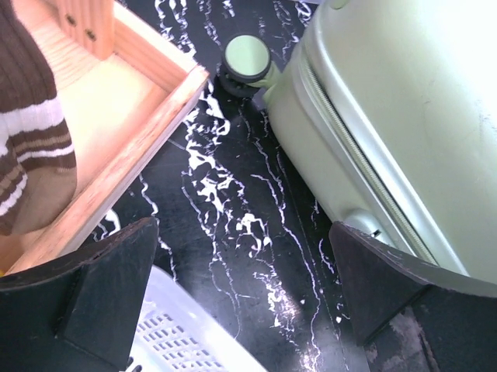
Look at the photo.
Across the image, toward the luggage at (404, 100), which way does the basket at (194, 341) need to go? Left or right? right
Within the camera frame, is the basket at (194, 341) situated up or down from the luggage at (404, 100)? down
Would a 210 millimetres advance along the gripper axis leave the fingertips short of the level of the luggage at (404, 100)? no
